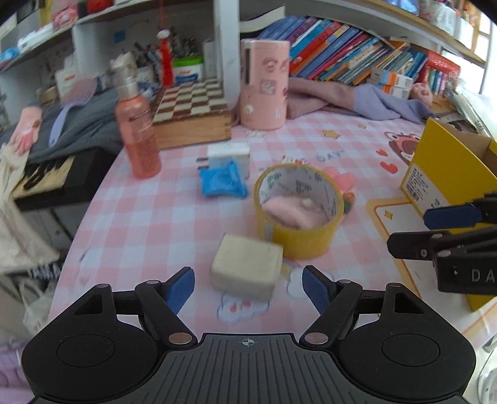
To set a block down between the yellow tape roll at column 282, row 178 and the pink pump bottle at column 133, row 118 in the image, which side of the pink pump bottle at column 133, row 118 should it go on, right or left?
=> right
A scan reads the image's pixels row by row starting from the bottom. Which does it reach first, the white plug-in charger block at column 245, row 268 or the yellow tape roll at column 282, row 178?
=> the white plug-in charger block
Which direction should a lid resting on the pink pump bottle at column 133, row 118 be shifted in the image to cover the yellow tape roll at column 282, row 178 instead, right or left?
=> right
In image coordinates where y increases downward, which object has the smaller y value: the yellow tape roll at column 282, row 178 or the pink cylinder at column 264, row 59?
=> the pink cylinder
